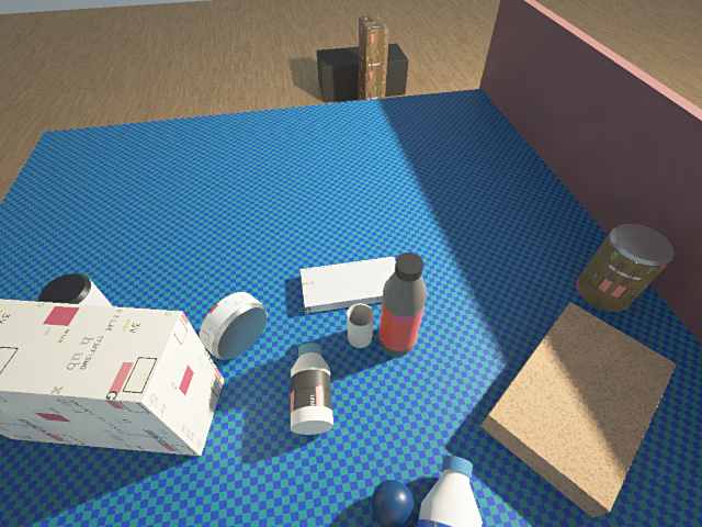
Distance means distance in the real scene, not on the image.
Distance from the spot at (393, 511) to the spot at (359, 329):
195 mm
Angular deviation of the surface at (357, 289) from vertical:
90 deg
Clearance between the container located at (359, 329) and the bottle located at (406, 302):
8 mm
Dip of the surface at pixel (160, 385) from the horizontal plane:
90 deg
